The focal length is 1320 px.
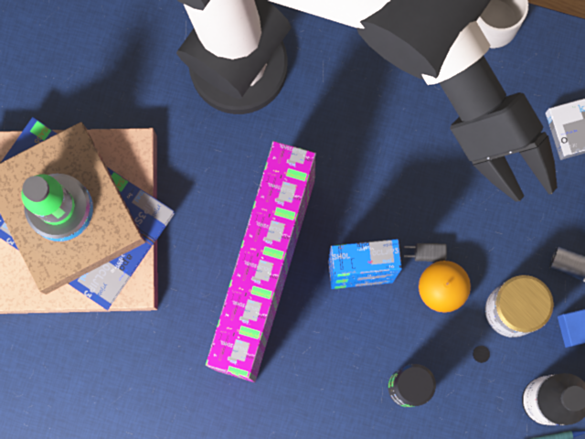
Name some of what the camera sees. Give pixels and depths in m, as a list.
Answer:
- box (263,262): 1.622 m
- bottle (47,198): 1.583 m

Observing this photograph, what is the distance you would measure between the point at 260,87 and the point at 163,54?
0.510ft

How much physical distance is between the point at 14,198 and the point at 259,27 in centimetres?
39.3

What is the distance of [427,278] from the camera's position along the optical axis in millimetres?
1766

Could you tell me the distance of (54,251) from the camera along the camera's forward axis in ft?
5.64

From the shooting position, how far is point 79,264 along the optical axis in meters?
1.72

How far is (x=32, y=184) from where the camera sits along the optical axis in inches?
61.64

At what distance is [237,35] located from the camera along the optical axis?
160.7 centimetres

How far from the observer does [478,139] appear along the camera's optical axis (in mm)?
1458

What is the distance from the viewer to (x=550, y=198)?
1.83m

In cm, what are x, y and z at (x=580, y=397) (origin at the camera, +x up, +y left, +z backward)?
(-21.5, -34.9, -159.6)

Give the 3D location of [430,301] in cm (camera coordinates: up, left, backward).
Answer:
(-10.9, -18.5, -176.6)

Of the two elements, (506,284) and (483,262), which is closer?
(506,284)

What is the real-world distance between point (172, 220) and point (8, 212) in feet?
0.76

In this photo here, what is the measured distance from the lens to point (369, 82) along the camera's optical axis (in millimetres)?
1862

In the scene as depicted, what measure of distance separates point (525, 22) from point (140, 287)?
0.66 m

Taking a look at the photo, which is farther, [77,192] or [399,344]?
[399,344]

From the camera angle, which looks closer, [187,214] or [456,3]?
[456,3]
